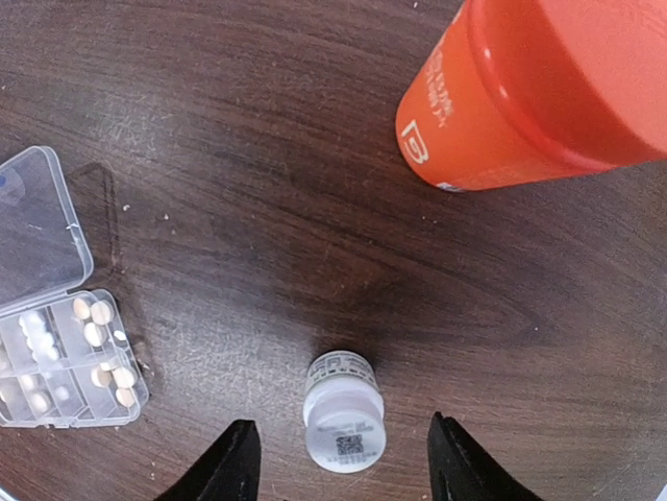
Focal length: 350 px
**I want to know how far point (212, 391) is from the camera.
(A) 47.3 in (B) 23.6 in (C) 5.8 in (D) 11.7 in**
C

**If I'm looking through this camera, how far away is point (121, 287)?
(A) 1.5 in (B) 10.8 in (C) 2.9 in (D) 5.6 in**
D

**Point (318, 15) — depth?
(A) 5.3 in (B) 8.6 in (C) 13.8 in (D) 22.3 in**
A

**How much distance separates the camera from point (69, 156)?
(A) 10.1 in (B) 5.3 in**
B

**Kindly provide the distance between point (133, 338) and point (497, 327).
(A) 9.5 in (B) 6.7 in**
B

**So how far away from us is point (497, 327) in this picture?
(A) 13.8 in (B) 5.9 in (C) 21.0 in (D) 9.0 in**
B

